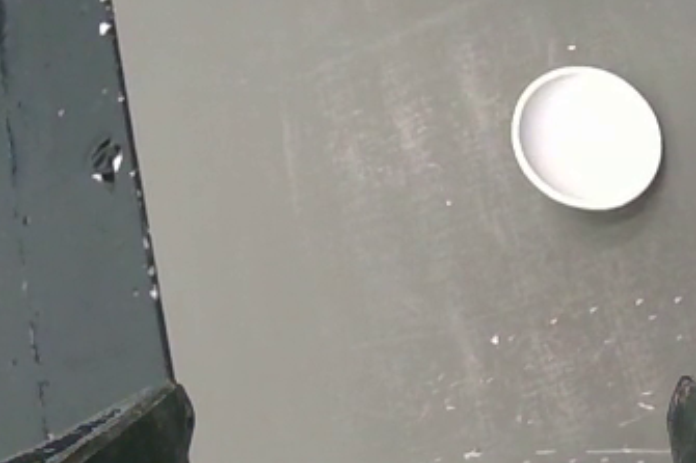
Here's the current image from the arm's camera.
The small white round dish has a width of 0.053 meters.
